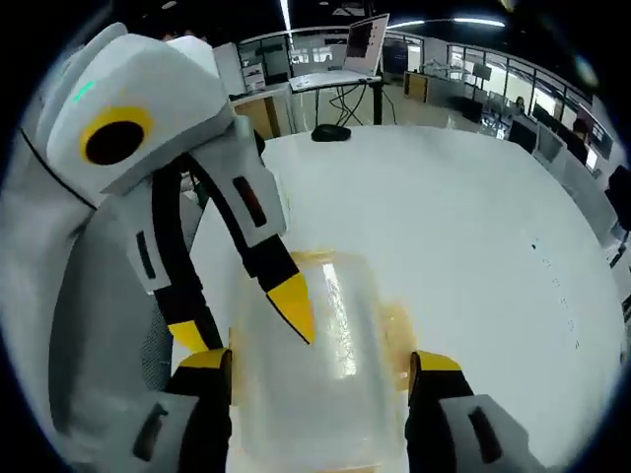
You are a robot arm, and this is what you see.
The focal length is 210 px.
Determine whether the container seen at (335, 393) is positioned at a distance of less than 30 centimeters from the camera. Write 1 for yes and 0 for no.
1
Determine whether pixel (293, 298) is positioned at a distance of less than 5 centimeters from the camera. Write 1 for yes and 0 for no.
0
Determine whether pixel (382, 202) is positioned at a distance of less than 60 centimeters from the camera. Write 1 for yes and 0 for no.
1
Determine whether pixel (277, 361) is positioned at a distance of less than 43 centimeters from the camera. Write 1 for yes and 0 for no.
1
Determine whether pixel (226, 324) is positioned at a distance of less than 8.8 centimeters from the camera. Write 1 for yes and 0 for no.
0
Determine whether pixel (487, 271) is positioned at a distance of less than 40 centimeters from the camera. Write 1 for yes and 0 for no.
1
